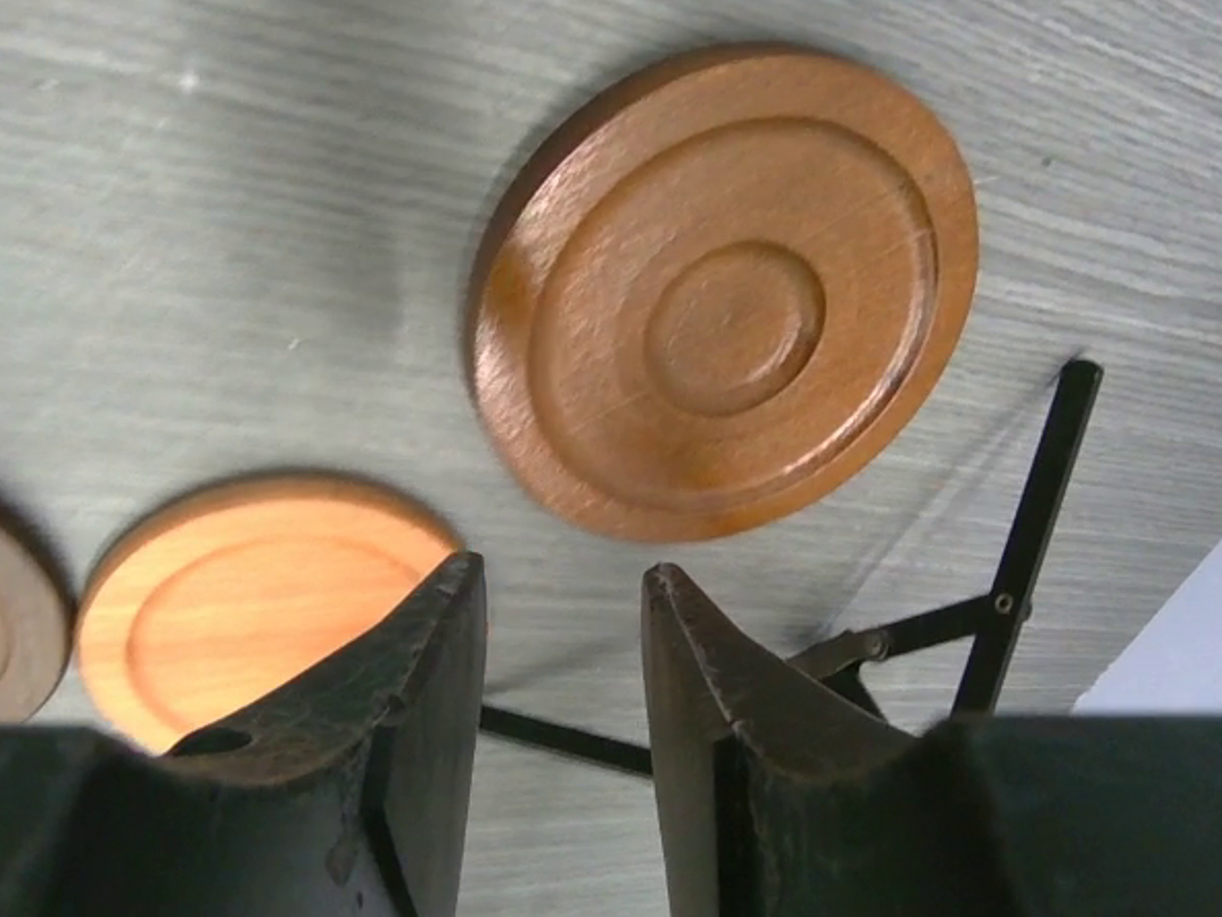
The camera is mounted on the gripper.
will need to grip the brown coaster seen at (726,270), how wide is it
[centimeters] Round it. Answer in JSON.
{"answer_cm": 11}
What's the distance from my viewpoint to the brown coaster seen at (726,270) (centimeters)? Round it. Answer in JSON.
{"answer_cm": 18}
